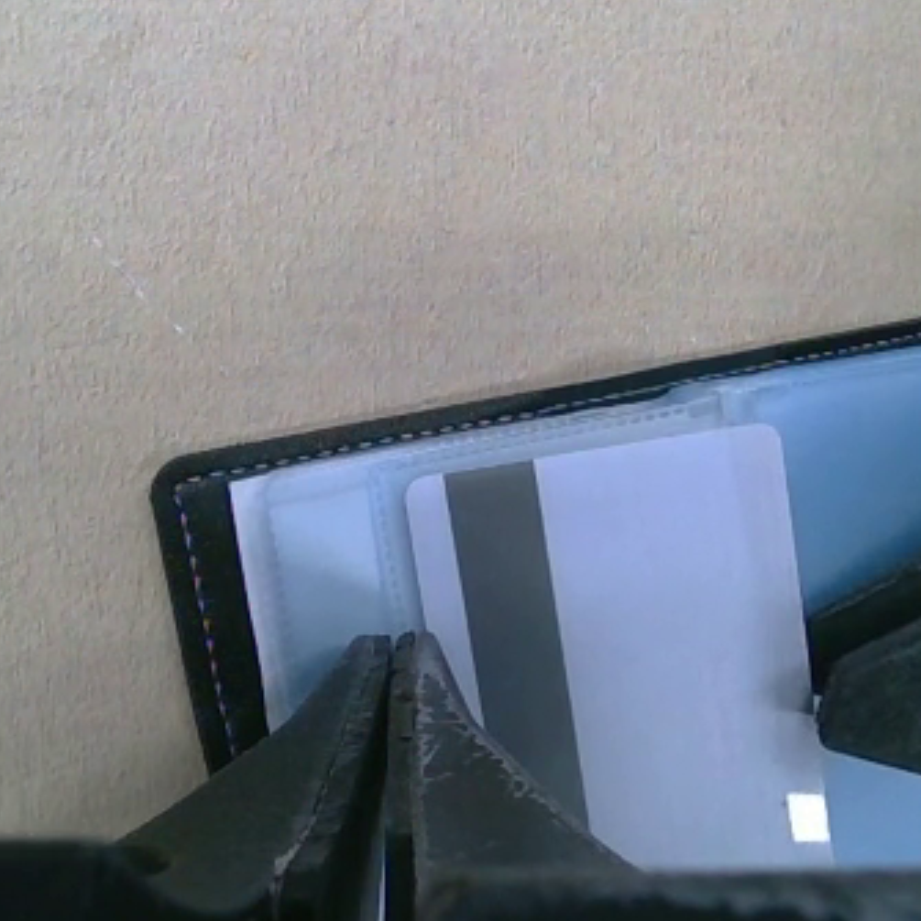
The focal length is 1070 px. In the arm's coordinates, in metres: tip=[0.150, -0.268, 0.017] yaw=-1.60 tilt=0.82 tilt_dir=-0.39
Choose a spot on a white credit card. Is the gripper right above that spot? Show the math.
White credit card: pixel (608, 586)
Going straight down, the gripper lands at: (371, 646)
Gap right in the image ≈ 0.036 m
Gap up in the image ≈ 0.008 m
Image right, in the arm's axes = (cos(yaw), sin(yaw)) = (cos(-1.60), sin(-1.60)) = (-0.029, -1.000)
Image up, in the arm's axes = (-sin(yaw), cos(yaw)) = (1.000, -0.029)
Move = gap right × image right + gap up × image up = 0.036 × (-0.029, -1.000) + 0.008 × (1.000, -0.029) = (0.007, -0.036) m
Target = tip + move = (0.150, -0.268) + (0.007, -0.036) = (0.157, -0.304) m
Length of the move = √(0.007² + (-0.036)²) = 0.037 m
Lined up (within 0.02 m)? 0.037 ≥ 0.02, so no
